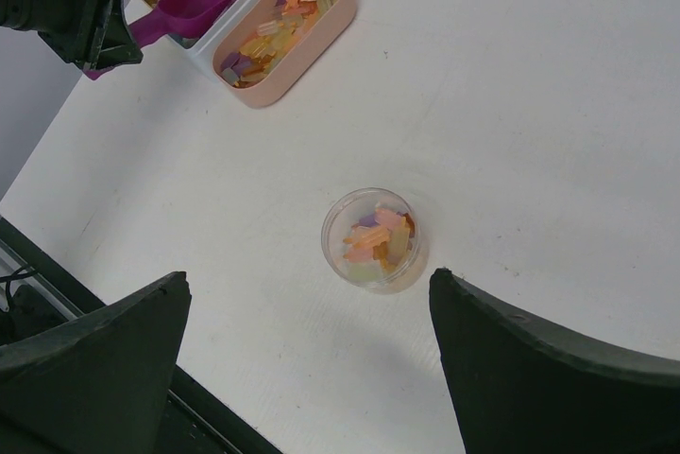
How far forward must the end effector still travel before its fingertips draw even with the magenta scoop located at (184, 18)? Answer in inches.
16.0 in forward.
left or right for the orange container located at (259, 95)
Left, that's it.
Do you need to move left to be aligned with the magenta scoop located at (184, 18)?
Yep
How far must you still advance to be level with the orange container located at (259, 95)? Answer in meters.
About 0.339 m along the axis.
